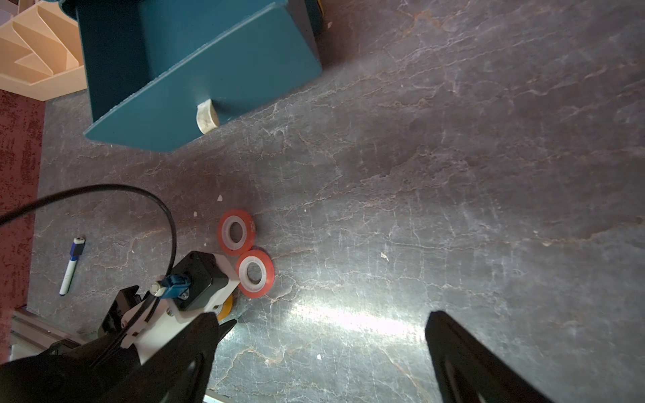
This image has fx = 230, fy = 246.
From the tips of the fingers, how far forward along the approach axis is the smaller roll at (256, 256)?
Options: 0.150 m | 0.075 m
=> 0.150 m
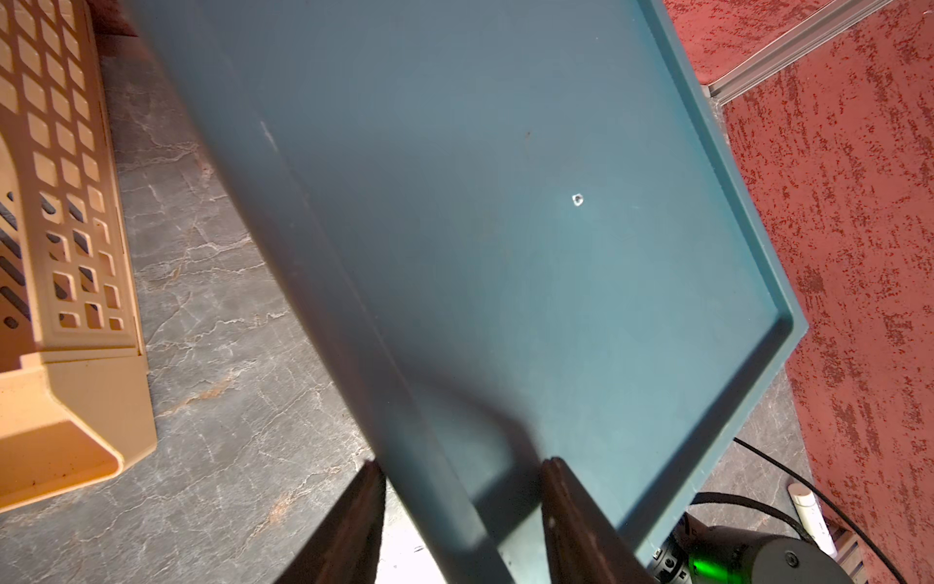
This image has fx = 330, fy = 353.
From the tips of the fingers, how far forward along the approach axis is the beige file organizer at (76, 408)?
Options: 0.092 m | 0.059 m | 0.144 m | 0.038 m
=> 0.059 m
